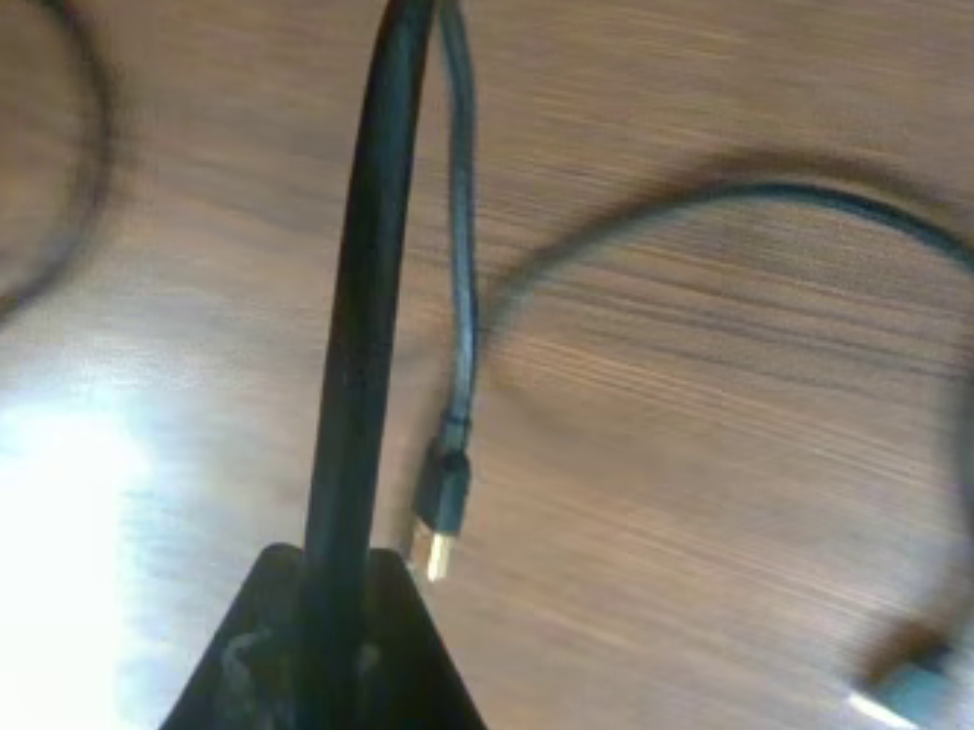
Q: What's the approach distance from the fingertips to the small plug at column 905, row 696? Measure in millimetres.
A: About 134 mm
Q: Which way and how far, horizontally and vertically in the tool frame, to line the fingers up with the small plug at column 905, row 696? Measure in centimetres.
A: Right: 17.4 cm, down: 17.9 cm
